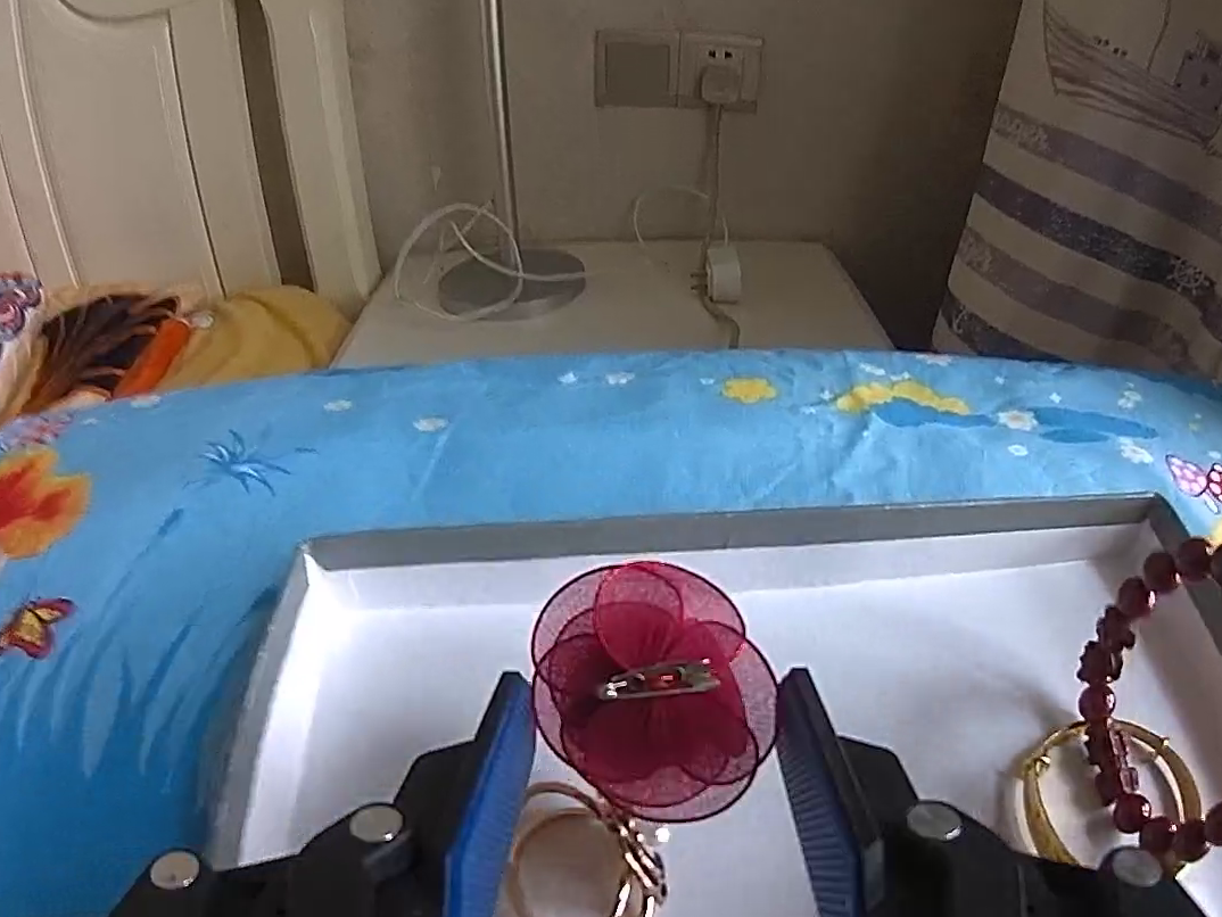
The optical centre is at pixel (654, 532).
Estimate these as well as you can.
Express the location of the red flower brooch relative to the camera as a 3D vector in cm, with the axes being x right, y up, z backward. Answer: (0.0, -2.9, -11.3)
